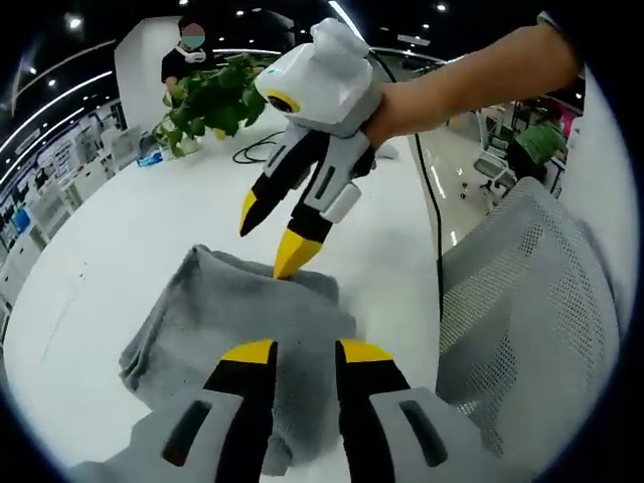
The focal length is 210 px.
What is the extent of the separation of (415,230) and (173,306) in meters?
0.32

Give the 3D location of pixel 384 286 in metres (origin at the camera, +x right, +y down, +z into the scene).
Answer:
(0.079, 0.046, 0.231)

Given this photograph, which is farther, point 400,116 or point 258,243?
point 258,243

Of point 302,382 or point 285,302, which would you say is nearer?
point 302,382

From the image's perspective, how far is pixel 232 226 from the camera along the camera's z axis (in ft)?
1.02

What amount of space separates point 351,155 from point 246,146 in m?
0.56

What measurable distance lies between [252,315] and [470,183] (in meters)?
2.86

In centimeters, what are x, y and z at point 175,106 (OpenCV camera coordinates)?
(-40.8, -40.7, 42.4)

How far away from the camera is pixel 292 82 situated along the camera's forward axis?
0.342ft

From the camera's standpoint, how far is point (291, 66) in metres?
0.10

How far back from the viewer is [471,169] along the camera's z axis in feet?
7.73

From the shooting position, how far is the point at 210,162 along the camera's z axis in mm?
515

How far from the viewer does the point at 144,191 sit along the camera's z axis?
0.44 metres

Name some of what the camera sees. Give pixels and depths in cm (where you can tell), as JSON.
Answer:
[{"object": "grey towel", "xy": [221, 312], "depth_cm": 16.9}, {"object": "white table", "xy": [111, 211]}, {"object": "black cable", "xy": [252, 150]}, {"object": "leafy plant", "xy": [216, 96], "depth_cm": 41.4}, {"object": "person", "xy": [186, 59]}]

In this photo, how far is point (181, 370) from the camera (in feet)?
0.42

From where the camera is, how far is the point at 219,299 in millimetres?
173

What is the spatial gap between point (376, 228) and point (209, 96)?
1.737ft
